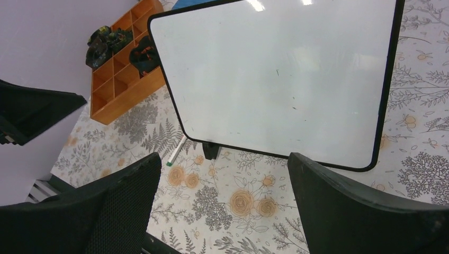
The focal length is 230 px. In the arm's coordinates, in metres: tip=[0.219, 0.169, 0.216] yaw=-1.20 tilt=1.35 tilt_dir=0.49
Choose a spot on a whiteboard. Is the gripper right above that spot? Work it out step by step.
Whiteboard: at (273, 65)
Spot straight below the gripper: (299, 200)
Gap right in the picture: about 0.019 m, after correcting for the viewing angle (in raw pixels, the point is left of the landing spot)
Gap up in the picture: about 0.129 m
Picture right, in the arm's axes = (cos(yaw), sin(yaw)) = (cos(-1.20), sin(-1.20)) = (0.362, -0.932)
Picture up, in the arm's axes = (-sin(yaw), cos(yaw)) = (0.932, 0.362)
Move = gap right * picture right + gap up * picture up = 0.019 * (0.362, -0.932) + 0.129 * (0.932, 0.362) = (0.127, 0.029) m
Goal = tip + move = (0.219, 0.169) + (0.127, 0.029) = (0.346, 0.198) m
Distance to move = sqrt(0.127^2 + 0.029^2) = 0.130 m
Lined up (within 0.02 m)? 0.130 >= 0.02, so no
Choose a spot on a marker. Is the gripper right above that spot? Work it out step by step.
Marker: at (173, 156)
Spot straight below the gripper: (299, 200)
Gap right in the picture: about -0.227 m
Gap up in the picture: about 0.099 m
Picture right, in the arm's axes = (cos(yaw), sin(yaw)) = (cos(-1.20), sin(-1.20)) = (0.362, -0.932)
Picture up, in the arm's axes = (-sin(yaw), cos(yaw)) = (0.932, 0.362)
Move = gap right * picture right + gap up * picture up = -0.227 * (0.362, -0.932) + 0.099 * (0.932, 0.362) = (0.010, 0.247) m
Goal = tip + move = (0.219, 0.169) + (0.010, 0.247) = (0.229, 0.416) m
Distance to move = sqrt(0.010^2 + 0.247^2) = 0.247 m
Lined up (within 0.02 m)? 0.247 >= 0.02, so no
